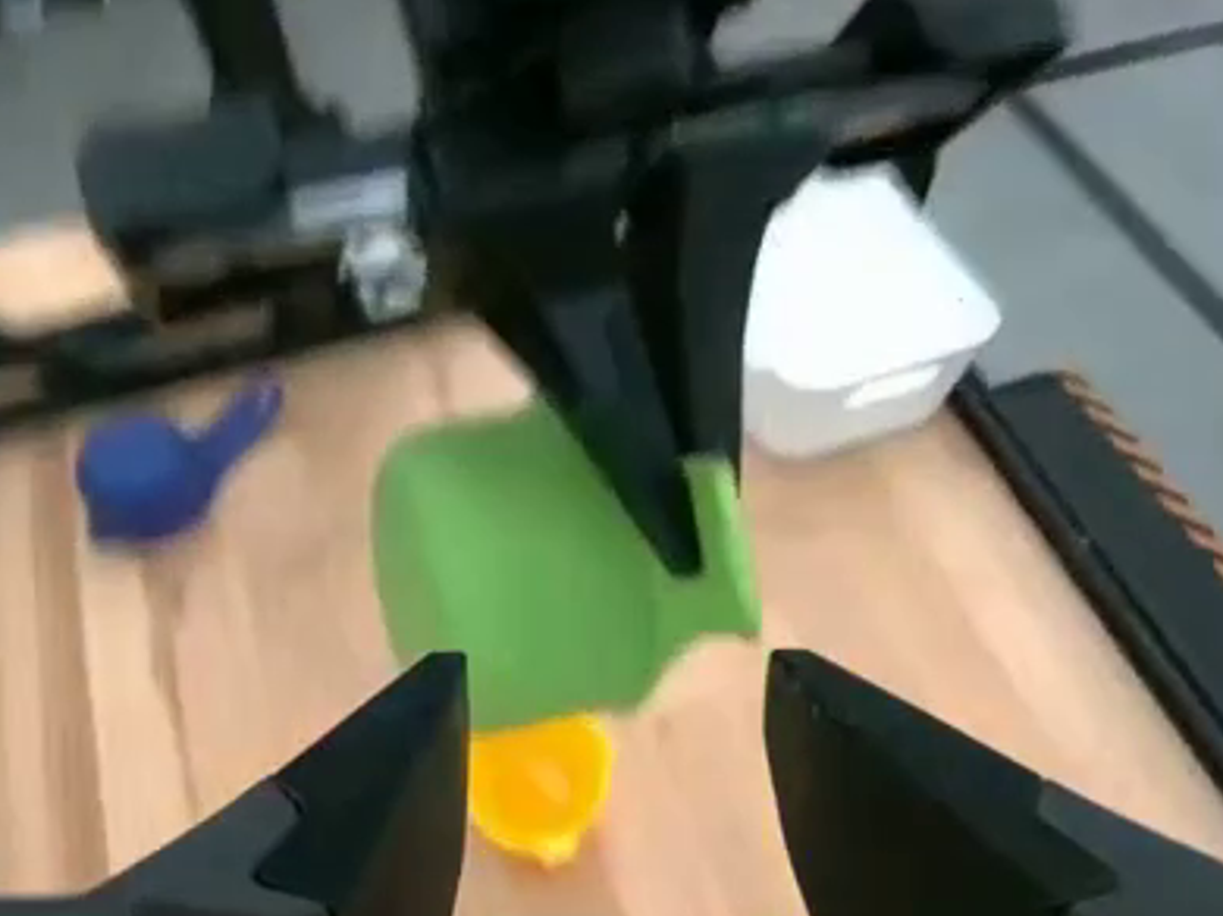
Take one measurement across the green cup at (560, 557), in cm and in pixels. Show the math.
True span: about 6.6 cm
Opposite edges: (530, 407), (591, 711)
Span in pixels = sqrt((591 - 530)^2 + (711 - 407)^2) = 310 px
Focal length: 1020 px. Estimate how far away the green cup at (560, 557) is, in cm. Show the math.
Depth = focal length * true span / span in pixels = 1020 * 6.6 / 310 = 21.7 cm
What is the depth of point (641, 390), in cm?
18.6
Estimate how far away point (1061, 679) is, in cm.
53.2
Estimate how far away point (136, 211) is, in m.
0.179
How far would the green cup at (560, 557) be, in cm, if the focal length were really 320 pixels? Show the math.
Depth = focal length * true span / span in pixels = 320 * 6.6 / 310 = 6.8 cm
